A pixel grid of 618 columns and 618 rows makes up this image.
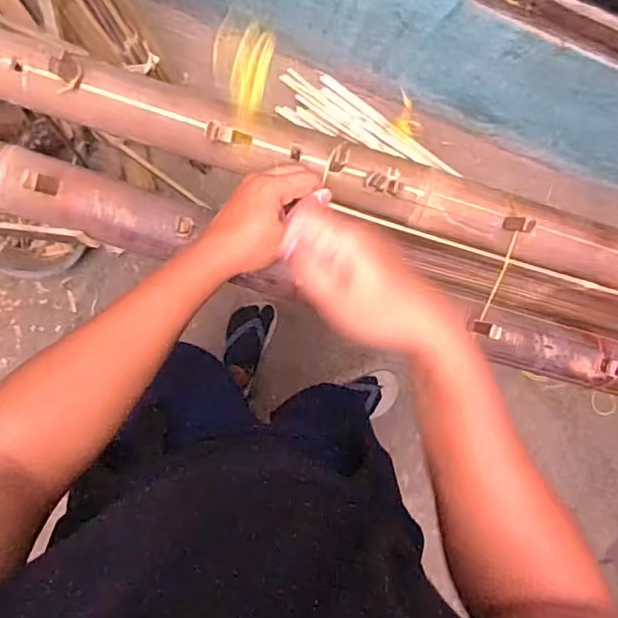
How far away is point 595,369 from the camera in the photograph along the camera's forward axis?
0.635 meters

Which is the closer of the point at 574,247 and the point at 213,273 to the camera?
the point at 213,273

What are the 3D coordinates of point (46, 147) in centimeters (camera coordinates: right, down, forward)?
(-57.6, -35.5, 123.7)

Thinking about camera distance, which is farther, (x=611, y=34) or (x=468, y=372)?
(x=611, y=34)

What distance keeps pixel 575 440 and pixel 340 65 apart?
1285 millimetres

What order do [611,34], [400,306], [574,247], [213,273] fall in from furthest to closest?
[611,34] → [574,247] → [213,273] → [400,306]

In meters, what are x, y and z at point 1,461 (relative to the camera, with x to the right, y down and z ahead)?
(-0.201, 0.099, 0.368)

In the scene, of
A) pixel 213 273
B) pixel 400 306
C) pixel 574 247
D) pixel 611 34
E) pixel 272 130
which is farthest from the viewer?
pixel 272 130

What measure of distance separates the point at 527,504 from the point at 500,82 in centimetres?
95.1

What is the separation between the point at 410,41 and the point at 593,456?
49.49 inches

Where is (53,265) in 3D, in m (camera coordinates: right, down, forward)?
(-0.635, -0.108, 1.400)

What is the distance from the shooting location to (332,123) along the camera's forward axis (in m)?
1.450

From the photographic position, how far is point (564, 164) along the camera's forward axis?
1.419 m

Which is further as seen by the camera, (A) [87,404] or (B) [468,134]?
(B) [468,134]

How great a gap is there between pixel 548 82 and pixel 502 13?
0.233m

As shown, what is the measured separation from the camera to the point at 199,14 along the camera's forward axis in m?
1.282

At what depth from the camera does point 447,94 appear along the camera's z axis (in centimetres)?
126.7

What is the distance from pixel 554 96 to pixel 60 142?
104.2 centimetres

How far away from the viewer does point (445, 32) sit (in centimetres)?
100.4

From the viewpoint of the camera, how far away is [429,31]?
1.014m

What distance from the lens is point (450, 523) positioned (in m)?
0.430

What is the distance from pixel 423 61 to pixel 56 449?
1071 millimetres

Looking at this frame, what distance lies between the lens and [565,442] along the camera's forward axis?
1683 millimetres
